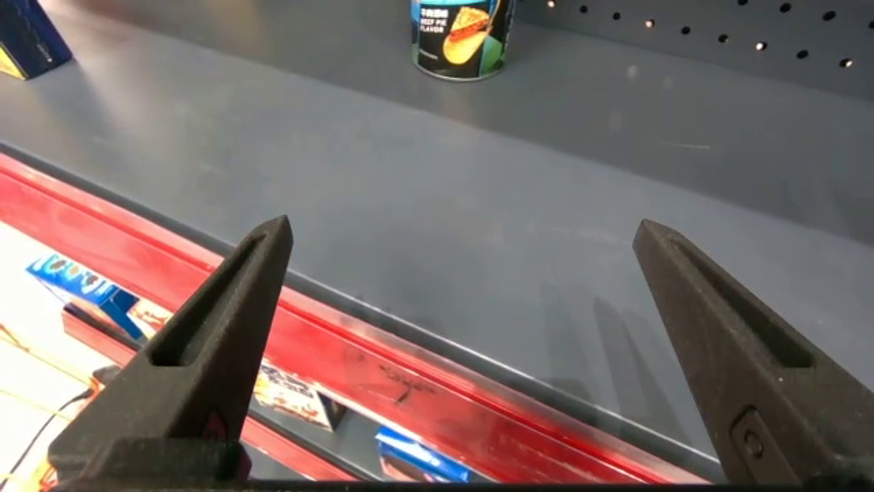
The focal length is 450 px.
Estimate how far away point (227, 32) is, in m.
0.31
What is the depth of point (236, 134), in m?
0.24
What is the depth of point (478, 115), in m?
0.26
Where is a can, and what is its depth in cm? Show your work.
Position in the image: (459, 26)
Edge pixels: (413, 40), (507, 40)
Apparent span = 507 − 413 = 94 px
True span ≈ 6.0 cm
Depth = focal length × true span ÷ apparent span = 450 × 6.0 ÷ 94 = 28.7 cm
